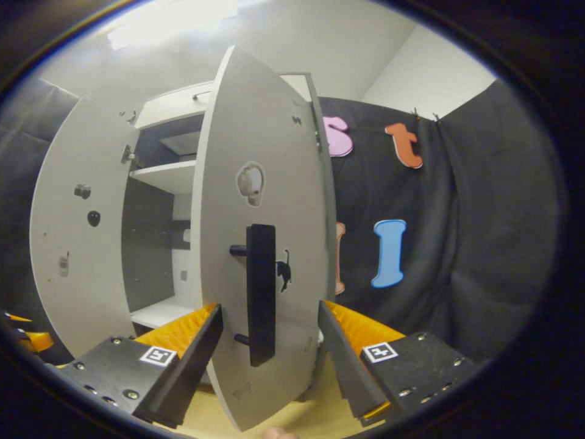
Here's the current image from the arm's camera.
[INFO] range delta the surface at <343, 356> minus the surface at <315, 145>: -30 cm.
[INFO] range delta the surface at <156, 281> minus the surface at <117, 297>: 20 cm.
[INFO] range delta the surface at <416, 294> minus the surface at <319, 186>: 35 cm.
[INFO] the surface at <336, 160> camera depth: 75 cm.
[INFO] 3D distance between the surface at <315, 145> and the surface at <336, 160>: 40 cm.
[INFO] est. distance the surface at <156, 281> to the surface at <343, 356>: 65 cm.
